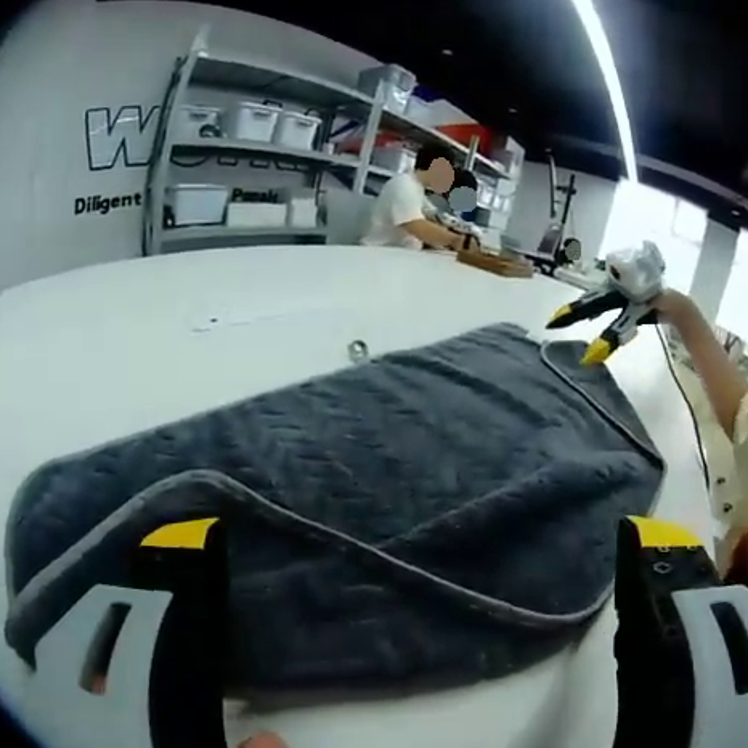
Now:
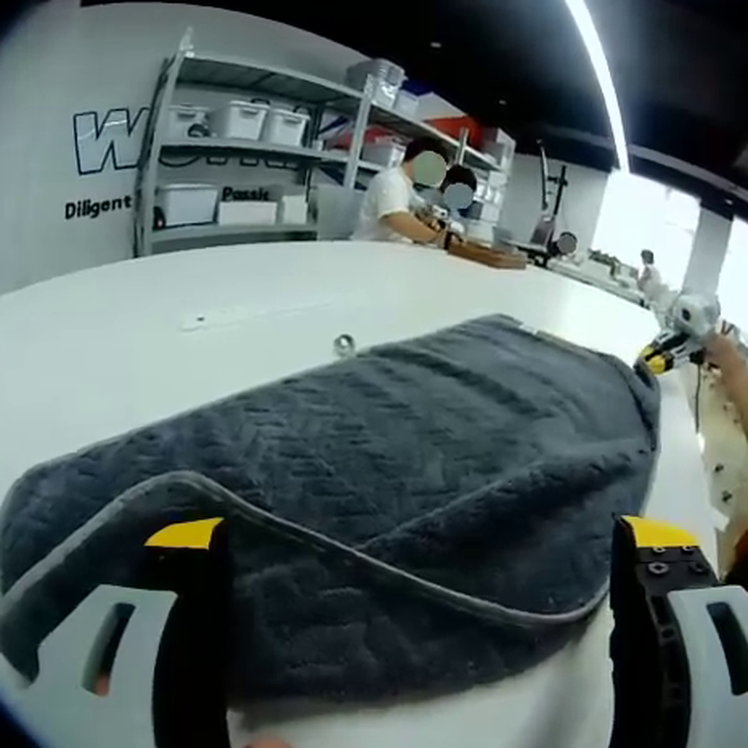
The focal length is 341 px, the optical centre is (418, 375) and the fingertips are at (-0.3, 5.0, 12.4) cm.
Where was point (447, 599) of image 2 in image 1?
[461, 597]
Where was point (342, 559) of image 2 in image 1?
[363, 557]
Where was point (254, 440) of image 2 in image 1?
[272, 442]
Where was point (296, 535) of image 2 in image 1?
[318, 534]
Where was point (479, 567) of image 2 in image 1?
[490, 568]
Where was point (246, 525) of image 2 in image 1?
[268, 524]
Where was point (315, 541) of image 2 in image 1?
[337, 540]
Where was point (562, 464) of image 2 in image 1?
[569, 471]
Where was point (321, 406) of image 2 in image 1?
[337, 410]
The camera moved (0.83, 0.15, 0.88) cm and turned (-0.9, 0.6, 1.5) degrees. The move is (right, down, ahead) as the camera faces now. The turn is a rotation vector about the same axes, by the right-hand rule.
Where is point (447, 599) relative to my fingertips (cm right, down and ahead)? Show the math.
Same point in image 1: (461, 597)
Lens distortion: too large to triangulate
Estimated depth: about 13.0 cm
Right of the camera: about 1.3 cm
Down from the camera: about 10.1 cm
Offset = (right, down, depth) - fingertips = (1.3, 10.1, 13.0) - (-0.3, 5.0, 12.4) = (1.6, 5.1, 0.6) cm
Is that point where the fingertips would close? no
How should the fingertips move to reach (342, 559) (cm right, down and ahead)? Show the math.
Same point in image 1: (363, 557)
Lens distortion: too large to triangulate
Estimated depth: about 13.7 cm
Right of the camera: about -3.5 cm
Down from the camera: about 8.4 cm
Offset = (right, down, depth) - fingertips = (-3.5, 8.4, 13.7) - (-0.3, 5.0, 12.4) = (-3.2, 3.4, 1.3) cm
Is that point where the fingertips would close? no
